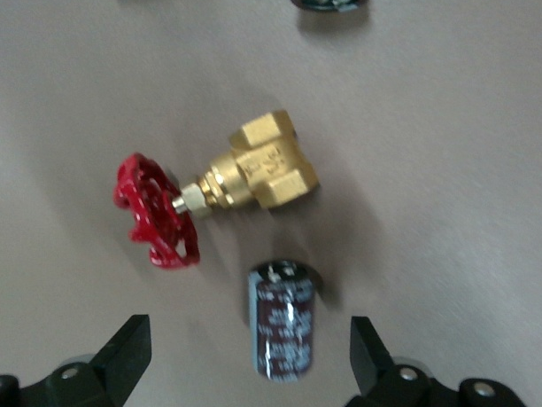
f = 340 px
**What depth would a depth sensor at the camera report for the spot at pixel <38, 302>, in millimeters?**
approx. 205 millimetres

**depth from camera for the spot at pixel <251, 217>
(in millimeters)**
approx. 167 millimetres

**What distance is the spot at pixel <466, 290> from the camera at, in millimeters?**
approx. 154 millimetres

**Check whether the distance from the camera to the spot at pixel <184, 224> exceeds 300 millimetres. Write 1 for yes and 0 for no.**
0

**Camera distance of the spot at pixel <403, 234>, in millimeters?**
approx. 154 millimetres

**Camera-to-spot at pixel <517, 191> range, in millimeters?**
approx. 141 millimetres

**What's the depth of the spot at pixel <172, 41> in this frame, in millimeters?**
approx. 155 millimetres

